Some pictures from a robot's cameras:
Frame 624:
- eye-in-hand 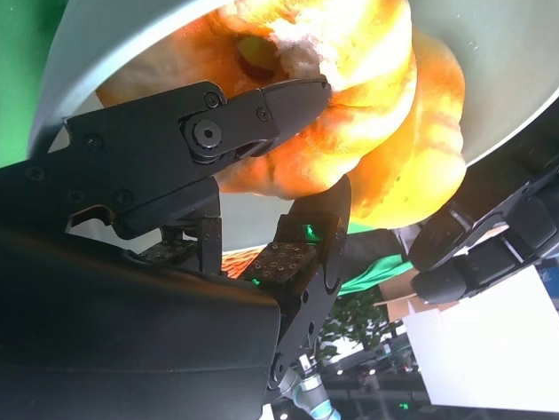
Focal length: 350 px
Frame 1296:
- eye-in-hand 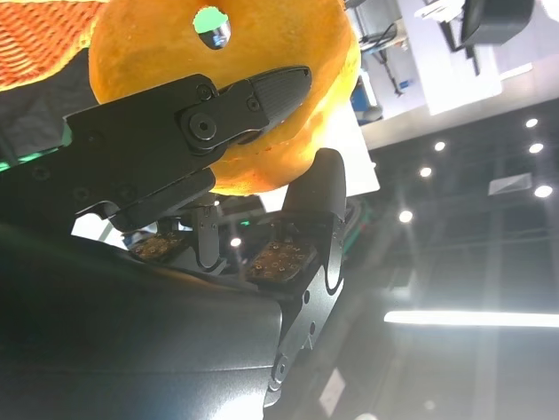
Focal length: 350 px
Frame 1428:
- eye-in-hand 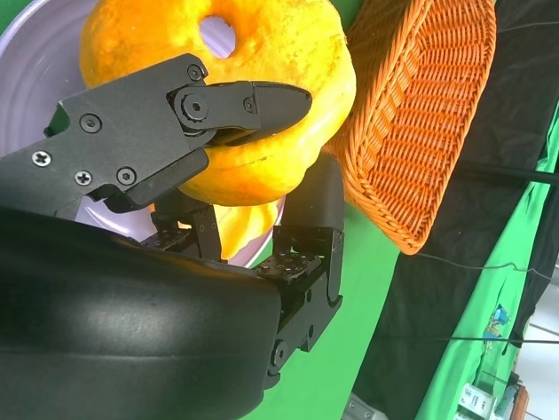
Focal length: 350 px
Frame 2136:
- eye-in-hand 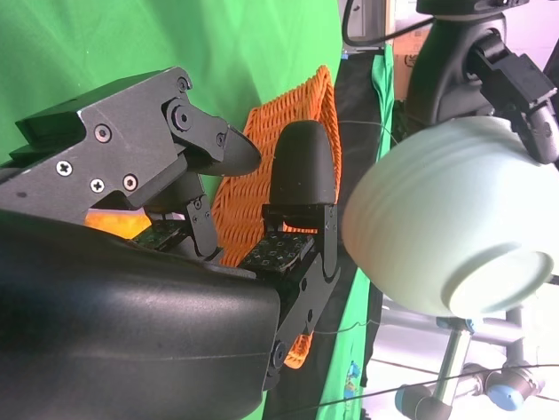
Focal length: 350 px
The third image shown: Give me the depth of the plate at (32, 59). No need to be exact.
about 17 cm
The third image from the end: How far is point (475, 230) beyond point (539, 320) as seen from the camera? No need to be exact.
about 114 cm
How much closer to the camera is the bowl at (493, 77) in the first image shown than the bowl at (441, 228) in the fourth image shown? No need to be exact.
8 cm
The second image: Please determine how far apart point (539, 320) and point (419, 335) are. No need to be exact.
about 86 cm
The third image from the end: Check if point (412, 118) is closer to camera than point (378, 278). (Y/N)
N
